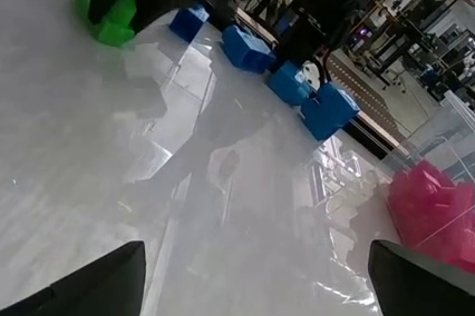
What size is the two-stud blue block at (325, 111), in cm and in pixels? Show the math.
Real size ~ 6.8 cm
Edges: (307, 127), (347, 93)
Size in the image = sqrt((347 - 307)**2 + (127 - 93)**2) = 52 px
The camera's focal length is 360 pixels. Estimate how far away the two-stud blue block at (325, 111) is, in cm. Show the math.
Distance = focal length * real size / size in the image = 360 * 6.8 / 52 = 47.1 cm
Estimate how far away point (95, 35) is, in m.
0.333
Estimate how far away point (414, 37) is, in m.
4.666
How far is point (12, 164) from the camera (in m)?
0.207
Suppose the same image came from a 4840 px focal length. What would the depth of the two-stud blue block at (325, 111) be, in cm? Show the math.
Distance = focal length * real size / size in the image = 4840 * 6.8 / 52 = 632.9 cm
